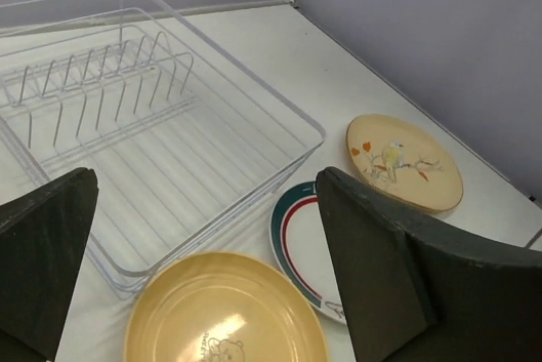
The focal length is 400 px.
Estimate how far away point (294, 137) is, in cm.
63.6
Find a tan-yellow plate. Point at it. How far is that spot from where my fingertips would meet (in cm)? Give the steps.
Where the fingertips would meet: pixel (206, 172), depth ≈ 14.9 cm
Tan-yellow plate: pixel (220, 310), depth ≈ 41.7 cm
Forward = object depth - fingertip depth = 41.7 - 14.9 = 26.8 cm
Right of the fingertips ≈ 0.4 cm
Down from the fingertips ≈ 17.3 cm
Distance = √(forward² + right² + down²) = √(26.8² + 0.4² + 17.3²) = 31.9 cm
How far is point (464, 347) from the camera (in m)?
0.065
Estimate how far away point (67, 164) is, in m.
0.503
